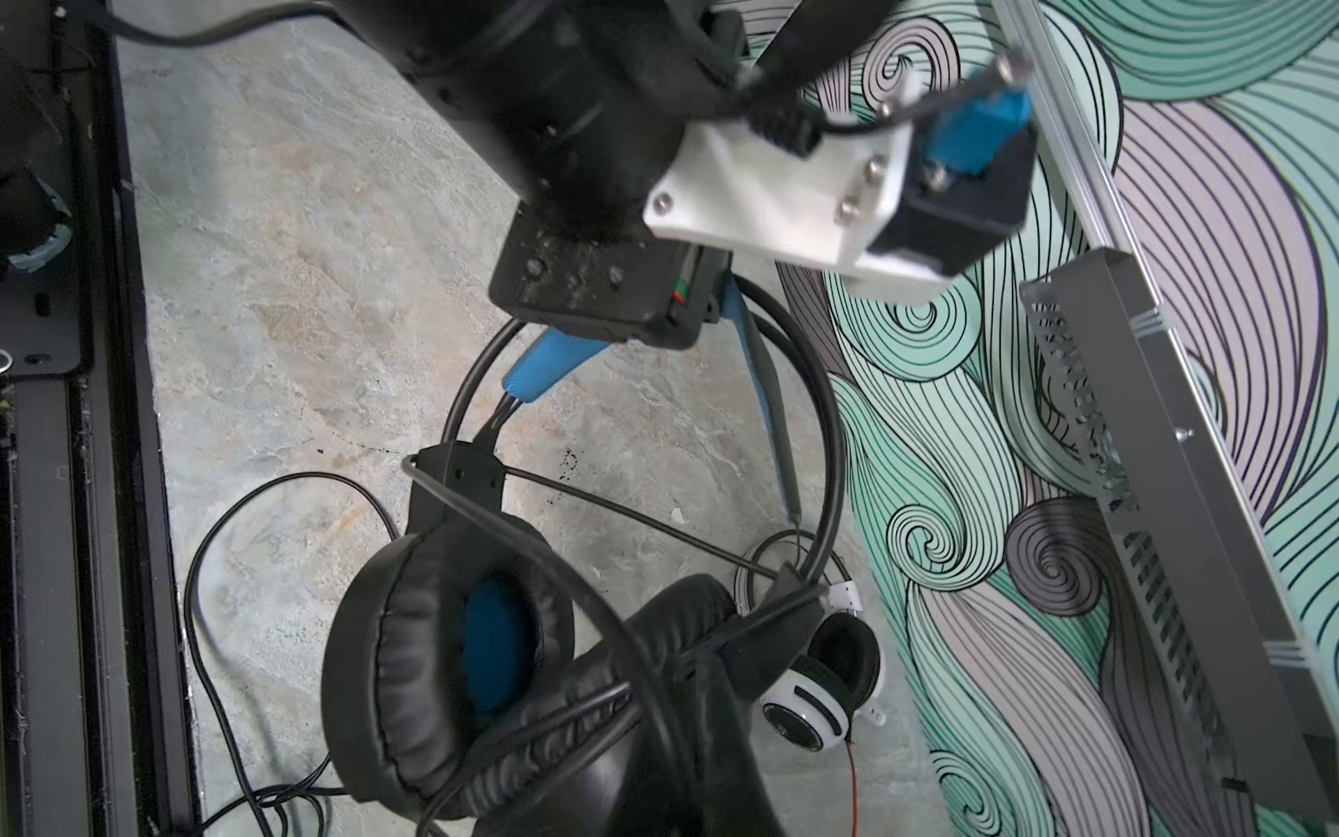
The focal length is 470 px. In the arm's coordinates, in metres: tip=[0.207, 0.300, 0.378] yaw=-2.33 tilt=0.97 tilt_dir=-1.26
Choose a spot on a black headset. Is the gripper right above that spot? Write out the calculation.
Black headset: at (467, 713)
Going straight down, the gripper lands at: (512, 638)
Offset right in the picture ~ -0.019 m
Offset up in the picture ~ -0.018 m
Picture right, in the arm's axes = (cos(yaw), sin(yaw)) = (cos(-2.33), sin(-2.33)) = (-0.688, -0.725)
Picture up, in the arm's axes = (-sin(yaw), cos(yaw)) = (0.725, -0.688)
Move = offset right * picture right + offset up * picture up = -0.019 * (-0.688, -0.725) + (-0.018) * (0.725, -0.688) = (0.000, 0.026) m
New position = tip + move = (0.207, 0.300) + (0.000, 0.026) = (0.207, 0.326) m
Distance to move = sqrt(0.000**2 + 0.026**2) = 0.026 m
Lined up (within 0.02 m)? 0.026 >= 0.02, so no
